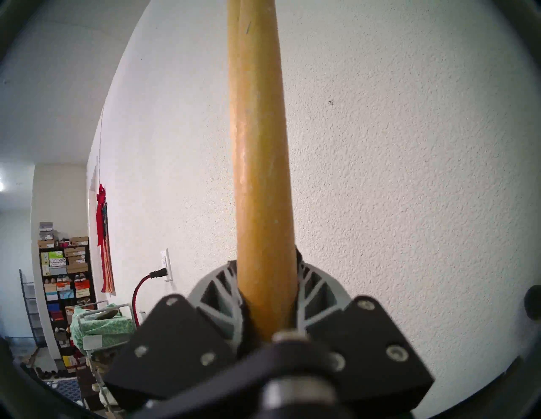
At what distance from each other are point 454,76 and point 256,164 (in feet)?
1.03

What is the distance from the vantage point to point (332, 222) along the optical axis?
12.72 inches

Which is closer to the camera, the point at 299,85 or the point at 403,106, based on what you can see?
the point at 403,106

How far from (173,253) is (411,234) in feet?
2.25

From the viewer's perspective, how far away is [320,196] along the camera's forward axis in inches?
13.30

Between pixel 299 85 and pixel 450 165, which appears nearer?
pixel 450 165

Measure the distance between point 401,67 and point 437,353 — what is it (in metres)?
0.40

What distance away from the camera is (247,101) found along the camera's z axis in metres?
0.08

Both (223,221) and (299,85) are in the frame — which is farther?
(223,221)

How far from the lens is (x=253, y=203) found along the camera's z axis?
0.260ft

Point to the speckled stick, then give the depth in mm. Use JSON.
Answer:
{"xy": [261, 174], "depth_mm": 79}

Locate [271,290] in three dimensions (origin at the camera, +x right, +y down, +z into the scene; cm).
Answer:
(0.2, 3.5, 8.3)

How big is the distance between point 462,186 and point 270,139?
26.8 centimetres

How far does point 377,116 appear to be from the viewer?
0.28 meters

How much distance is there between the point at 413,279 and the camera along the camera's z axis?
0.25 metres

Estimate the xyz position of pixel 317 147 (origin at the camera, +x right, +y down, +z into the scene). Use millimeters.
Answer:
(83, -99, 341)

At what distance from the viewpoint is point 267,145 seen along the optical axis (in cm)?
8.1

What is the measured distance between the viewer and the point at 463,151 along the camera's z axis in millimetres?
208
